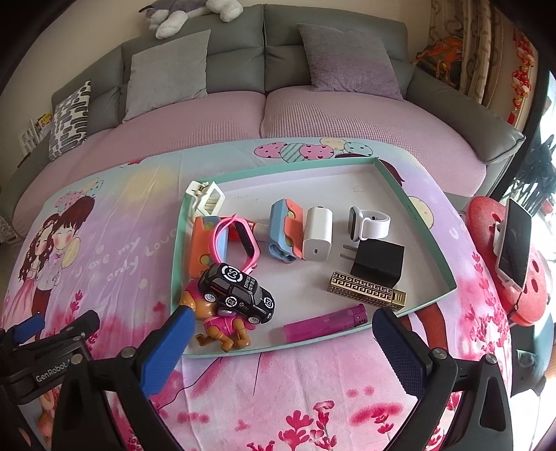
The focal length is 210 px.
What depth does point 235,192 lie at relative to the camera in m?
0.298

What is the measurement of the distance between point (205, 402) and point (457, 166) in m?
0.803

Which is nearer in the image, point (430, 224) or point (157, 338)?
point (157, 338)

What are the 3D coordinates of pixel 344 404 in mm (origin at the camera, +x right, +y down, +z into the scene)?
(55, 141, 144)

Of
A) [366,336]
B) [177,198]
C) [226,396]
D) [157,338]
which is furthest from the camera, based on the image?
[177,198]

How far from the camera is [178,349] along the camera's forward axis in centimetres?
8.5

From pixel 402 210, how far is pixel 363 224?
103 millimetres

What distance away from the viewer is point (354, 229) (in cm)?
21.6

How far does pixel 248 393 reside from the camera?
6.10 inches

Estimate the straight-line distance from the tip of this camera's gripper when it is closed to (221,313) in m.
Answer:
0.075

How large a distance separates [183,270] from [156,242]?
0.079 m

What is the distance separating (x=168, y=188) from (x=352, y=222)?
0.297 m

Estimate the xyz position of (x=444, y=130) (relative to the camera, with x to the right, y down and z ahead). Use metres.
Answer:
(0.561, -0.396, 0.496)

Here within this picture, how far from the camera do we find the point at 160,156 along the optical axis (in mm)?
389

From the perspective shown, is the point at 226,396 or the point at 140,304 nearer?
the point at 226,396

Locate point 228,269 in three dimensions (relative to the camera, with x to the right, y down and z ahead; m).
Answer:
(-0.046, 0.020, 0.178)

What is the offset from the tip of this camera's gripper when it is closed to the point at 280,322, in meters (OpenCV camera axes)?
(-0.002, 0.037, 0.066)

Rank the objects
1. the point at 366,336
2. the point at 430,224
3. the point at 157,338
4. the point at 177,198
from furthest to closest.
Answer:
the point at 177,198 → the point at 430,224 → the point at 366,336 → the point at 157,338

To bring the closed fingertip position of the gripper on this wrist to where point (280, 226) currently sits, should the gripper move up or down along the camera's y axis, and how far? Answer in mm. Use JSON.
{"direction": "up", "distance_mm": 56}

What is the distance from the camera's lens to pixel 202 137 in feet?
1.477

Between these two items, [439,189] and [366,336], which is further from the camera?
[439,189]

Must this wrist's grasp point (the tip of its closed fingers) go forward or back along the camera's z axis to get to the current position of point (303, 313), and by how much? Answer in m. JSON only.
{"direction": "forward", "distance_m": 0.069}

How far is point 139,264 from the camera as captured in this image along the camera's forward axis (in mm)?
239

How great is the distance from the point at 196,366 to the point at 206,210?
197 mm

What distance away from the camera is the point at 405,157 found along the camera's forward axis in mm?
360

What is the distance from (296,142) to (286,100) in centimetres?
34.4

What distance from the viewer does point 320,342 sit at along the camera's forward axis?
18.1 centimetres
